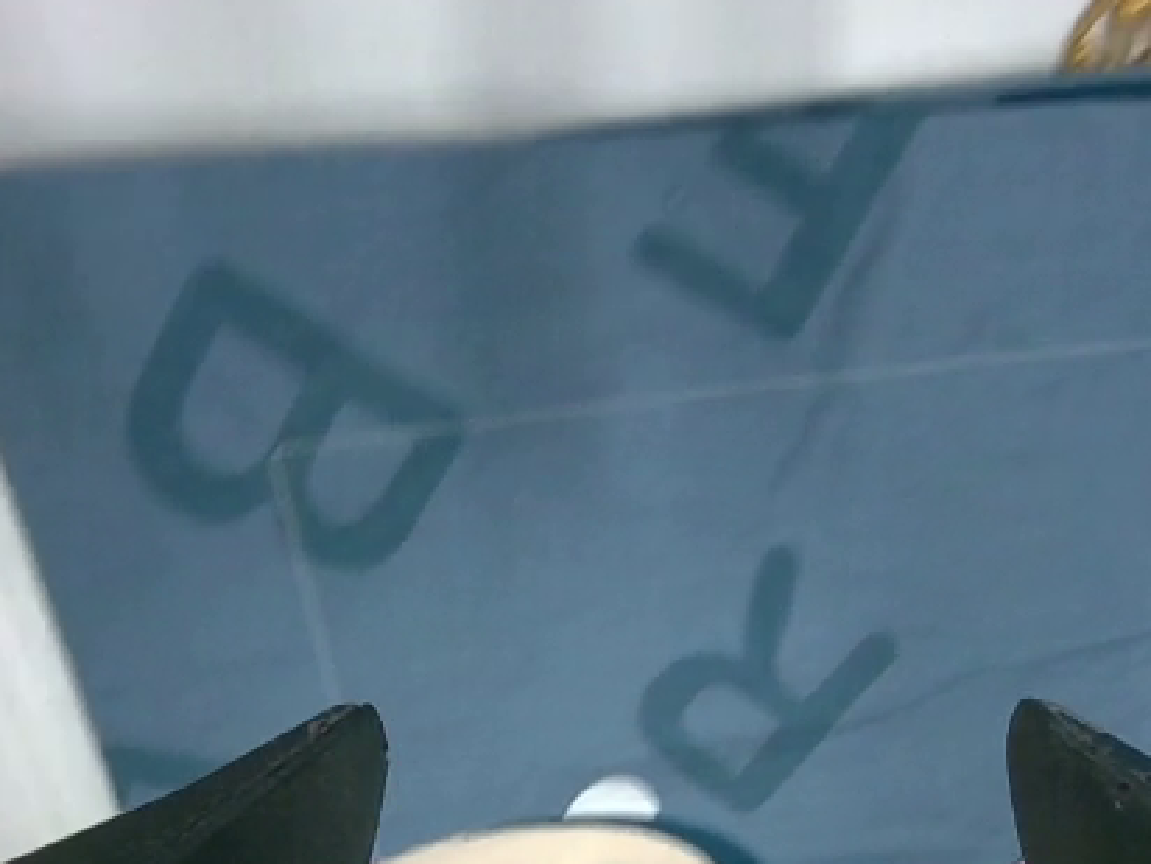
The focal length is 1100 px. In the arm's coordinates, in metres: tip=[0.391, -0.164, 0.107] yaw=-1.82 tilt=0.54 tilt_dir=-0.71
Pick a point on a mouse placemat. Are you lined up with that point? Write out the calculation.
Mouse placemat: at (691, 462)
Going straight down, the gripper lands at: (589, 528)
Error right in the picture ≈ 0.022 m
Error up in the picture ≈ 0.013 m
Picture right, in the arm's axes = (cos(yaw), sin(yaw)) = (cos(-1.82), sin(-1.82)) = (-0.247, -0.969)
Picture up, in the arm's axes = (-sin(yaw), cos(yaw)) = (0.969, -0.247)
Move = error right * picture right + error up * picture up = 0.022 * (-0.247, -0.969) + 0.013 * (0.969, -0.247) = (0.007, -0.025) m
New position = tip + move = (0.391, -0.164) + (0.007, -0.025) = (0.398, -0.189) m
Length of the move = sqrt(0.007^2 + (-0.025)^2) = 0.026 m
Lined up (within 0.02 m)? 0.026 >= 0.02, so no
